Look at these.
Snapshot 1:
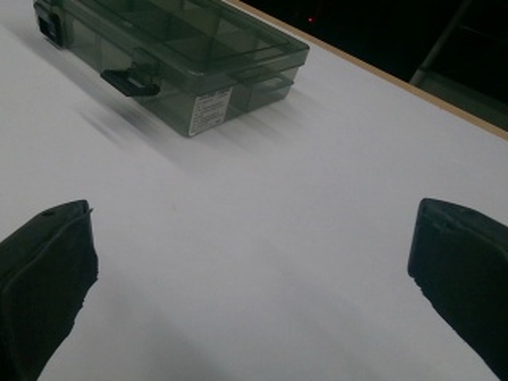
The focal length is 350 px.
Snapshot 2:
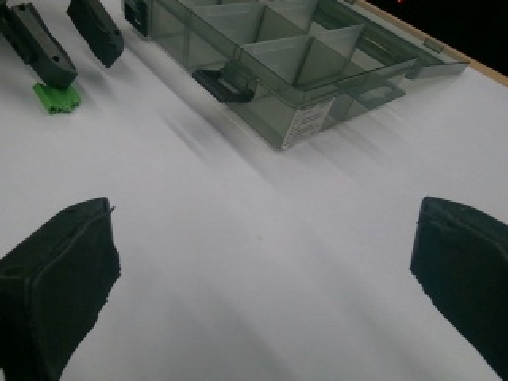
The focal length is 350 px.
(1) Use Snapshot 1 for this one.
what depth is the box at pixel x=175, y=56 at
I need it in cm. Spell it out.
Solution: Twenty centimetres.
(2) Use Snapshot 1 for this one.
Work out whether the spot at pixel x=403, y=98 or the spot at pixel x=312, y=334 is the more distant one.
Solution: The spot at pixel x=403, y=98.
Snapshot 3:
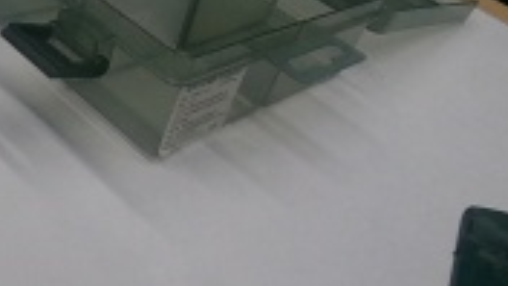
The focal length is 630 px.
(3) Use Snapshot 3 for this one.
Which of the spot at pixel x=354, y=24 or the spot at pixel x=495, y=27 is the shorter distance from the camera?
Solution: The spot at pixel x=354, y=24.
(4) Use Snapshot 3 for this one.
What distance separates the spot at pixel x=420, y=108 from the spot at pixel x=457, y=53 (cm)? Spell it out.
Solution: Eight centimetres.
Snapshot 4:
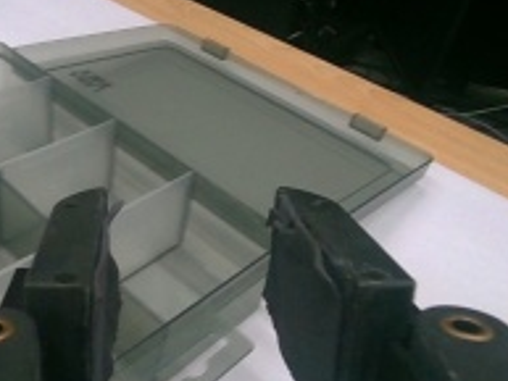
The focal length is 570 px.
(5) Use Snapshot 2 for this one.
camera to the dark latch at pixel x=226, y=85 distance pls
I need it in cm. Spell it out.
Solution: Twenty centimetres.
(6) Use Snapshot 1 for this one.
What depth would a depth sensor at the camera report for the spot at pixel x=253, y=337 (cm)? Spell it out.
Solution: Fourteen centimetres.
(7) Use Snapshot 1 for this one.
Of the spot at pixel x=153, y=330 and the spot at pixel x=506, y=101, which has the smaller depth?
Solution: The spot at pixel x=153, y=330.
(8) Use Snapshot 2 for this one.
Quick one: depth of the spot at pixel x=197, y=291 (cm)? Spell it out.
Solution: Fourteen centimetres.
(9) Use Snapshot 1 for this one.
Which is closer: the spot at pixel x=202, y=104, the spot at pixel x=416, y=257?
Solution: The spot at pixel x=416, y=257.
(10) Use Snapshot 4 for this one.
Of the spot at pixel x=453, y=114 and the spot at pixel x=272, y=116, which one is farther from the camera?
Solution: The spot at pixel x=453, y=114.
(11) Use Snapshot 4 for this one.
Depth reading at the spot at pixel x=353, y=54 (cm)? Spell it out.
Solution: Two hundred eleven centimetres.
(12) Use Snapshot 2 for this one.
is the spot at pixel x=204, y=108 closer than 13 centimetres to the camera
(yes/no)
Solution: No.
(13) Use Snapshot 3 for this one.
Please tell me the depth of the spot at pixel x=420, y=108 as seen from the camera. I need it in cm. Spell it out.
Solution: Thirty-one centimetres.
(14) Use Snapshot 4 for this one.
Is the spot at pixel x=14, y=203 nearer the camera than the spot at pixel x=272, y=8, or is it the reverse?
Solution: The spot at pixel x=14, y=203.
